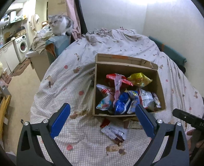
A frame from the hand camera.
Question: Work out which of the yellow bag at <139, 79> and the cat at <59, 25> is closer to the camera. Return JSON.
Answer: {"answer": "yellow bag"}

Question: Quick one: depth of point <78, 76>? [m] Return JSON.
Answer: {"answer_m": 0.412}

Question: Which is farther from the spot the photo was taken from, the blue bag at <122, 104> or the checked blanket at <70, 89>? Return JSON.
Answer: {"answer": "checked blanket"}

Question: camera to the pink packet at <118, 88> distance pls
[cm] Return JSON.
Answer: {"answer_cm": 26.1}

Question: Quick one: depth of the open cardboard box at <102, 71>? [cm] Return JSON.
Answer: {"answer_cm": 32.8}

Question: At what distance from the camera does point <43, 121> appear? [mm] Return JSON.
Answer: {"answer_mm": 60}

